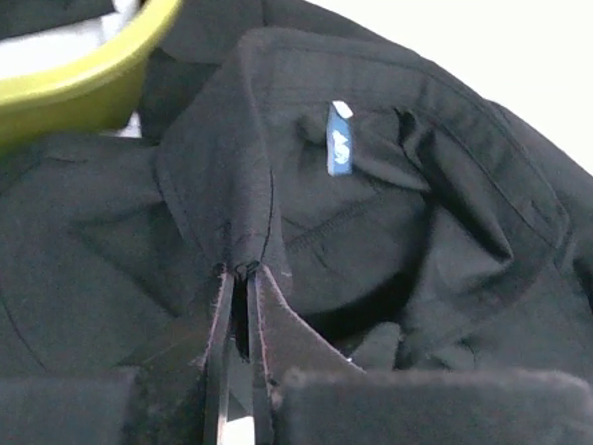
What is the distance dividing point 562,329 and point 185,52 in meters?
0.322

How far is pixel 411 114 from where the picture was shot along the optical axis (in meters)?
0.330

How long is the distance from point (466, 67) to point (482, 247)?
18.9 centimetres

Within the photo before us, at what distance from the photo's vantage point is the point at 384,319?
1.037ft

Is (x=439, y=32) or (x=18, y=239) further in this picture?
(x=439, y=32)

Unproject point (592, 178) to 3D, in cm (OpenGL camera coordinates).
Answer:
(21.1, 3.1, -38.8)

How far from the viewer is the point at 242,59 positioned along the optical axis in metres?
0.228

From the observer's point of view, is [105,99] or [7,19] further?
[105,99]

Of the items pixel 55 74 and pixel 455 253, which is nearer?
pixel 55 74

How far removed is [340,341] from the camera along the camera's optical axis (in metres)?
0.297

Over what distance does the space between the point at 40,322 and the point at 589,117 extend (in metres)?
0.470

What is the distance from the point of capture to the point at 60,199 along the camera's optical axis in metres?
0.269

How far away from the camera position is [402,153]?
1.113 feet

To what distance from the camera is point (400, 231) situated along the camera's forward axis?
0.336 meters

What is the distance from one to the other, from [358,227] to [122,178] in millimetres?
146

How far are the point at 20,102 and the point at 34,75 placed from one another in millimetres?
11

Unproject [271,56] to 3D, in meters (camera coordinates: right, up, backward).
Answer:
(-0.013, 0.083, -0.259)

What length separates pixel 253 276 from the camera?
13.2cm

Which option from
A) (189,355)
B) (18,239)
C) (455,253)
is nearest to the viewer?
(189,355)

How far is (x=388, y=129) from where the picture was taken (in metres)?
0.330

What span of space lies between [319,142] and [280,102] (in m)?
0.044

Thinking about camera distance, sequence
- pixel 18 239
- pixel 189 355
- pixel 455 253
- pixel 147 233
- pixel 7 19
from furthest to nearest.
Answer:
pixel 455 253, pixel 147 233, pixel 18 239, pixel 7 19, pixel 189 355

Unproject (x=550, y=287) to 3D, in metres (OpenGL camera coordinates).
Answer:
(0.181, -0.046, -0.386)
